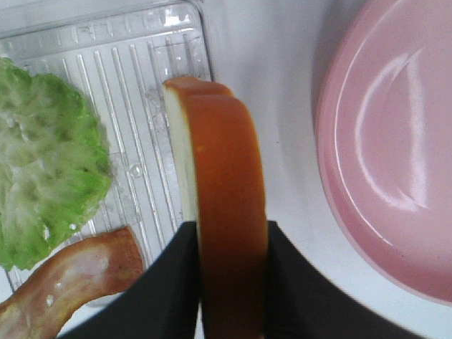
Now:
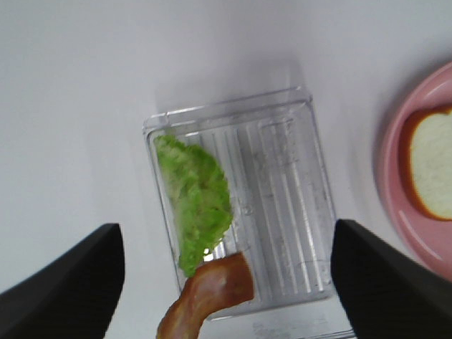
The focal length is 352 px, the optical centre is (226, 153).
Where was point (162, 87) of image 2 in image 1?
out of view
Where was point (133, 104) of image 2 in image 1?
out of view
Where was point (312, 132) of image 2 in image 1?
[229, 58]
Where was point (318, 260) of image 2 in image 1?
hidden
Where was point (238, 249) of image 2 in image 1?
[123, 223]
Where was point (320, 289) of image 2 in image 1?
hidden
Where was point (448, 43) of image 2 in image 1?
out of view
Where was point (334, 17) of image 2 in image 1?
out of view
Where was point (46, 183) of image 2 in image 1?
out of view
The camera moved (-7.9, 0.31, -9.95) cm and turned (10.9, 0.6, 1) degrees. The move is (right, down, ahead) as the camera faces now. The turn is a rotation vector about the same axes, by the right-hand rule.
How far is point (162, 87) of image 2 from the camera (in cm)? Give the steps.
Match in image 1: out of view, so can't triangulate
Estimated depth ~ 32.0 cm
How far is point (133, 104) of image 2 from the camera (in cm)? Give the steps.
Match in image 1: out of view, so can't triangulate
Estimated depth ~ 32.0 cm
